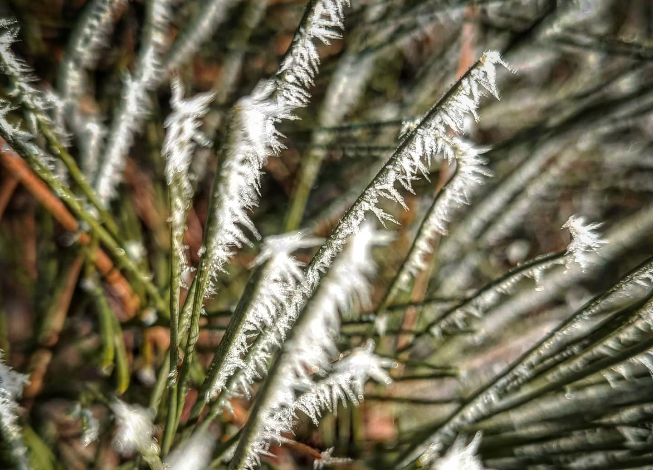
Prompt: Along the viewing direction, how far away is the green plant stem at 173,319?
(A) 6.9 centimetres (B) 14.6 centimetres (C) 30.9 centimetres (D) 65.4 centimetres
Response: (A) 6.9 centimetres

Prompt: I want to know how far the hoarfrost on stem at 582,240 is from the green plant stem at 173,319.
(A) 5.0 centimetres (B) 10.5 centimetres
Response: (A) 5.0 centimetres

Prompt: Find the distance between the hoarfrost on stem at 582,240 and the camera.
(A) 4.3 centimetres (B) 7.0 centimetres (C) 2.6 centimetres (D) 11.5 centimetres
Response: (B) 7.0 centimetres

